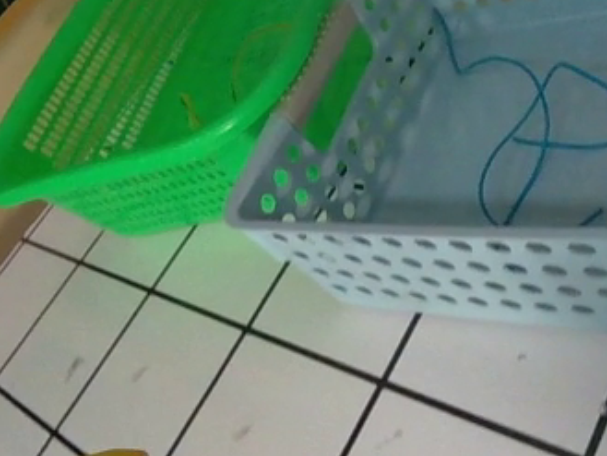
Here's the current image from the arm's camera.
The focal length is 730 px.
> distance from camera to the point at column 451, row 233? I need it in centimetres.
24.9
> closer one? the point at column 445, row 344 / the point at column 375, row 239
point at column 375, row 239
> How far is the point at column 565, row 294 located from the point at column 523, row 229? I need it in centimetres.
4.1
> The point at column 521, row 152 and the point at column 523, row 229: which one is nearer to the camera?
point at column 523, row 229
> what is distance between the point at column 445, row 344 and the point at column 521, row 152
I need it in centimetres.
10.7
